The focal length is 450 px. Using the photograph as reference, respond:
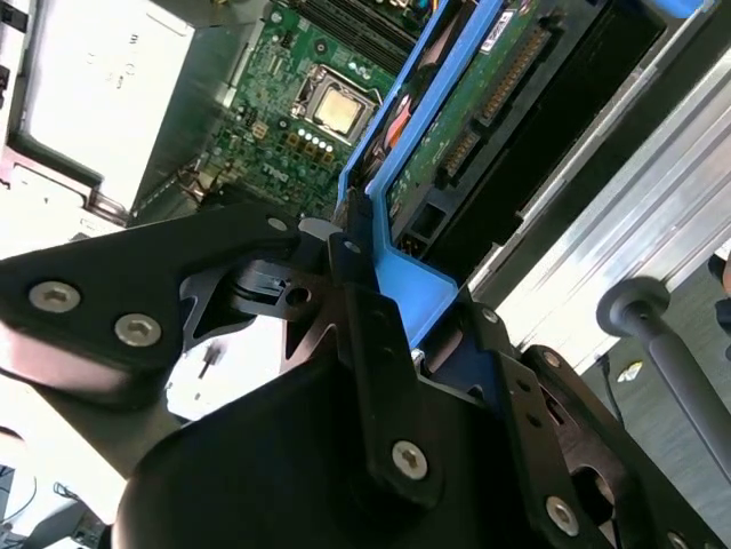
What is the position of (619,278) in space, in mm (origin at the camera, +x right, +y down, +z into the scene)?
(292, 8, 513)

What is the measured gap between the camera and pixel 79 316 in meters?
0.07

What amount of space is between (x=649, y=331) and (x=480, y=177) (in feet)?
1.51

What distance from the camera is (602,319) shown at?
53.5cm

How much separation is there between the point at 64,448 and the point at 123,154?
0.907ft

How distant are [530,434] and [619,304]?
0.51 meters

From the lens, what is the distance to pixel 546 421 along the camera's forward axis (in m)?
0.09

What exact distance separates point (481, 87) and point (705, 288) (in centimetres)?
173.3

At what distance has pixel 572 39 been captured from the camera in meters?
0.10

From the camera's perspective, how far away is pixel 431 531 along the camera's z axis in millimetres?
64

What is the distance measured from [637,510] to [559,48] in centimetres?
10.0

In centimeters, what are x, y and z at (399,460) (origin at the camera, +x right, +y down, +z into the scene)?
(0.5, 2.7, 6.4)

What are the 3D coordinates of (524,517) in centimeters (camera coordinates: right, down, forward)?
(2.4, 3.7, 6.7)

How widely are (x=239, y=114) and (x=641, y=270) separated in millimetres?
460

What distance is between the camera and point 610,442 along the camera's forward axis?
0.318 feet

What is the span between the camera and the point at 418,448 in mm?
68

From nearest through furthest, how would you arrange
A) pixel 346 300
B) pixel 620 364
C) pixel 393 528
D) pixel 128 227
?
pixel 393 528
pixel 346 300
pixel 128 227
pixel 620 364

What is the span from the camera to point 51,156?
294 mm

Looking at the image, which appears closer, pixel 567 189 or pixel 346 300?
pixel 346 300

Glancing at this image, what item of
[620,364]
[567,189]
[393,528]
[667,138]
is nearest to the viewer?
[393,528]

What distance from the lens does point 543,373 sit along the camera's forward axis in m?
0.11

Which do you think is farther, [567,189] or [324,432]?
[567,189]

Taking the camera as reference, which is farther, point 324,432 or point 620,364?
point 620,364
